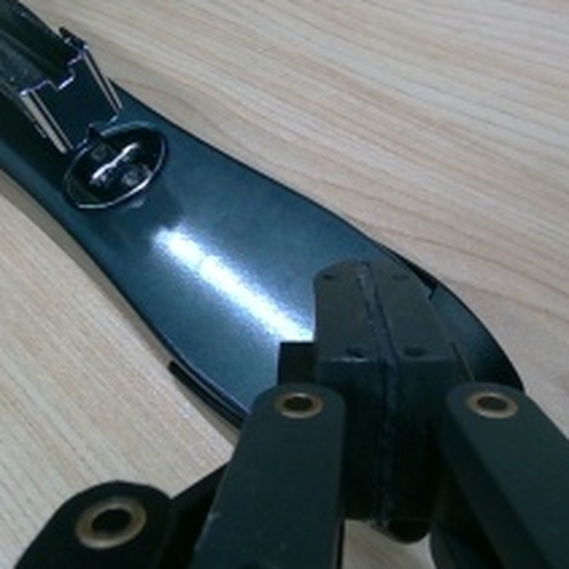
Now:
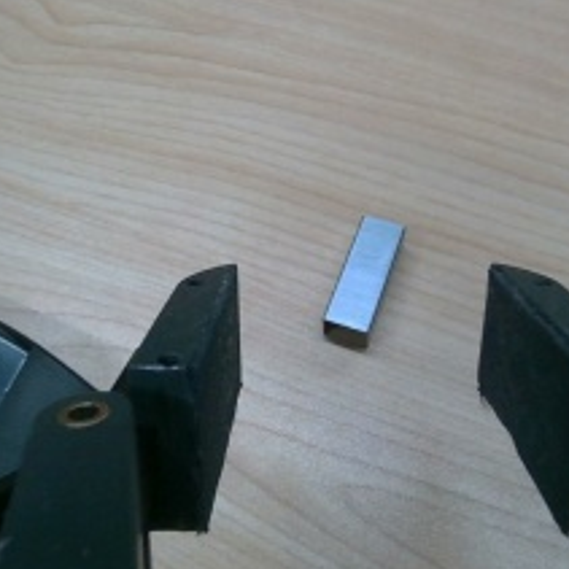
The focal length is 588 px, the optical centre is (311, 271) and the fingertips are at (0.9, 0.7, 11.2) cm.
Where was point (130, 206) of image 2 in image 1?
[516, 136]
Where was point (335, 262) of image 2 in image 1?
out of view
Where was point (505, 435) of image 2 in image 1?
out of view
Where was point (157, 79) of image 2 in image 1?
[546, 2]
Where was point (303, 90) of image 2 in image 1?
out of view
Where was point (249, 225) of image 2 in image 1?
out of view
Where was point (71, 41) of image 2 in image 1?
out of view
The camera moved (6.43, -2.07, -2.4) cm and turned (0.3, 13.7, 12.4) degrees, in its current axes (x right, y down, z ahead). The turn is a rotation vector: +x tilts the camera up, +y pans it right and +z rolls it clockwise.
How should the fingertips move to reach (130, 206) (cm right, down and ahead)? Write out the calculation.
Same point in image 1: (516, 136)
Lens distortion: small
Corrected for the turn = (516, 136) rotated by (-0.3, -13.7, -12.4) degrees = (337, 121)
Parallax in x = 337 - 130 = 207 px
Pixels from centre = 337 - 311 = 26 px
Depth = (focal length * move right - pixels from centre * move ahead) / parallax = (588 * 6.43 - 26 * (-2.4)) / 207 = (3780.84 - (-62.4)) / 207 = 3843.24 / 207 = 18.6 cm
Right of the camera = (x - centre x) * depth / focal length = (130 - 311) * 18.6 / 588 = -5.7 cm
Down from the camera = (y - centre y) * depth / focal length = (206 - 271) * 18.6 / 588 = -2.1 cm
From the fingertips = (right, down, depth) - fingertips = (-5.7, -2.1, 18.6) - (0.9, 0.7, 11.2) = (-6.6, -2.8, 7.4) cm
Would closing now pinch that exact spot? no
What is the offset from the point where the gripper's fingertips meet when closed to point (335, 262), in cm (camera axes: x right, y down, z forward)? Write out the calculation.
Same point in image 1: out of view, so can't triangulate
Depth by eye: about 17.2 cm
Right of the camera = (x - centre x) * depth / focal length = (335 - 311) * 17.2 / 588 = 0.7 cm
Down from the camera = (y - centre y) * depth / focal length = (262 - 271) * 17.2 / 588 = -0.3 cm
From the fingertips = (right, down, depth) - fingertips = (0.7, -0.3, 17.2) - (0.9, 0.7, 11.2) = (-0.2, -1.0, 6.0) cm
Would closing now pinch that exact spot? no
